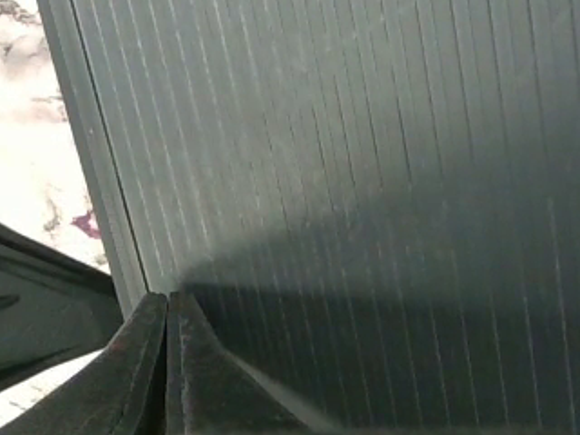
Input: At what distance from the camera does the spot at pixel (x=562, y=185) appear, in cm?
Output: It's about 9.8 cm away.
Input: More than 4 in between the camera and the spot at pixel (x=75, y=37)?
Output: yes
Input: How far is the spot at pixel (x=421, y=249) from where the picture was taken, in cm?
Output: 11.3 cm from the camera.
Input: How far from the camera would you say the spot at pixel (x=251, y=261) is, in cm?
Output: Maybe 13.3 cm.
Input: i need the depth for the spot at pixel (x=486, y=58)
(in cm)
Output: It's roughly 9.7 cm from the lens.
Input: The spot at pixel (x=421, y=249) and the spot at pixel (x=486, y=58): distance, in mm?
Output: I'd say 31 mm.
